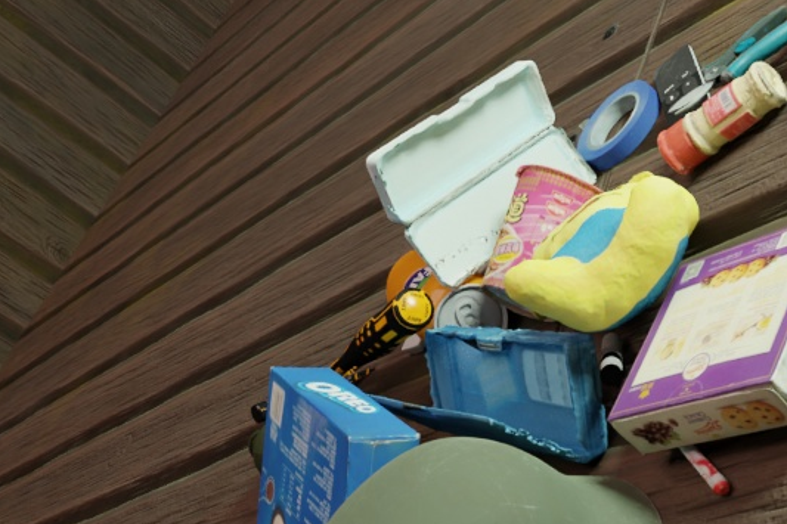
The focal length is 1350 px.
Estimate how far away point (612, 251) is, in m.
0.963
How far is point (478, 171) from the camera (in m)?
1.163
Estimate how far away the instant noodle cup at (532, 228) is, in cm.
113.7
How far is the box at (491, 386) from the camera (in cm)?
102.6
